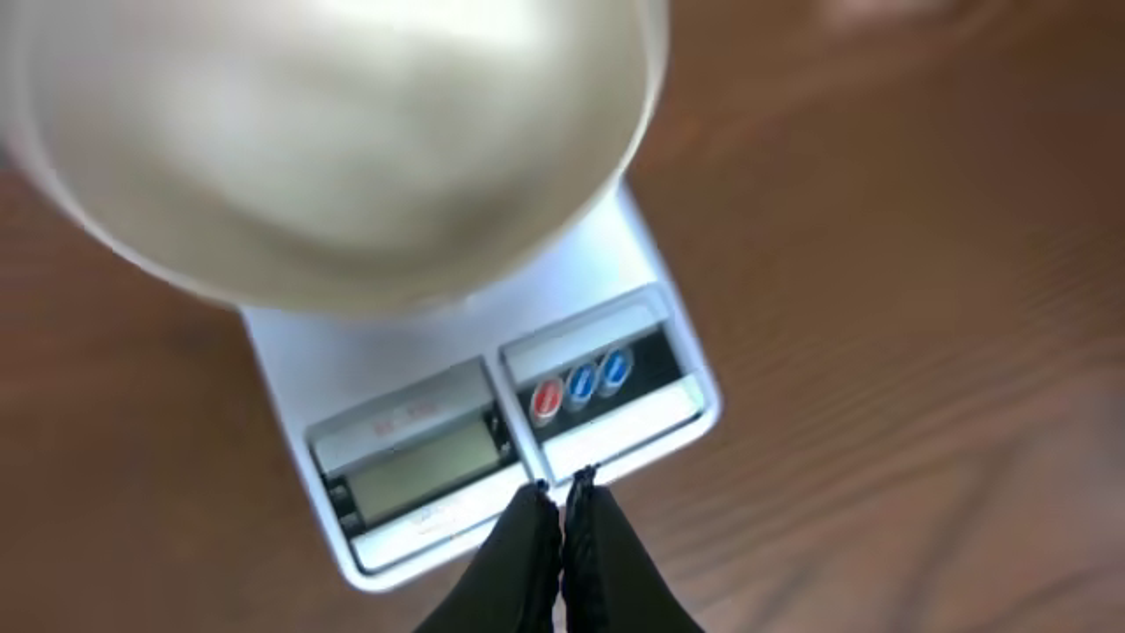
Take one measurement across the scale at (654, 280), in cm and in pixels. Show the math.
True span ≈ 15.4 cm
Opposite edges: (293, 458), (681, 306)
Apparent span = √((681 − 293)² + (458 − 306)²) = 417 px
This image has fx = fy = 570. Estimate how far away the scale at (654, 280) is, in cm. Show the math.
Depth = focal length × true span / apparent span = 570 × 15.4 / 417 = 21.1 cm
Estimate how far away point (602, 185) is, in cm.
14.5
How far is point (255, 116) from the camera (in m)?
0.203
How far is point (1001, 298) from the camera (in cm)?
27.3
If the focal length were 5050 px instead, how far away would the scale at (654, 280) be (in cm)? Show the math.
Depth = focal length × true span / apparent span = 5050 × 15.4 / 417 = 186.5 cm
